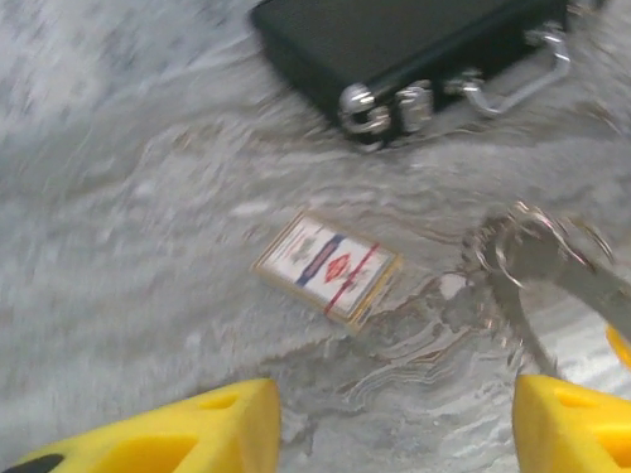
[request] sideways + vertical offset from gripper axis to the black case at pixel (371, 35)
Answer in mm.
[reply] left: 19 mm, up: 32 mm
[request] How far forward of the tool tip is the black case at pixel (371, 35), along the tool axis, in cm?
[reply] approx. 36.5 cm
